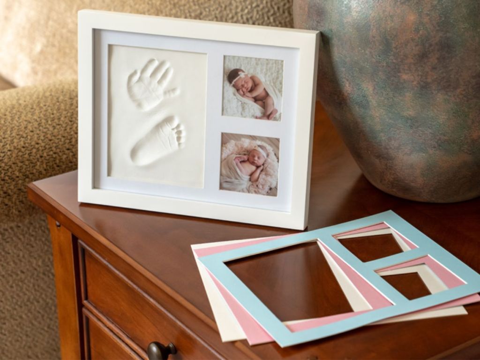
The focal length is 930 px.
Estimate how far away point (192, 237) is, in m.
1.109
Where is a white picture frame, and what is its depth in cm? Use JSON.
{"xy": [195, 117], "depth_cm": 113.6}
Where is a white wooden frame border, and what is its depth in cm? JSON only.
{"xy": [199, 33], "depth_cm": 109.7}
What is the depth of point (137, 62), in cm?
113.7
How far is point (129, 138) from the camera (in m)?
1.168
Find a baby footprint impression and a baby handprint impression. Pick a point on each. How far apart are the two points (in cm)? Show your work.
Baby footprint impression: pixel (159, 142), depth: about 115.9 cm
Baby handprint impression: pixel (151, 84), depth: about 114.2 cm
Gap in the image plane: about 7.1 cm
Depth gap = 115.9 - 114.2 = 1.7 cm
Distance = sqrt(gap in the image plane^2 + depth gap^2) = sqrt(7.1^2 + 1.7^2) = 7.3 cm
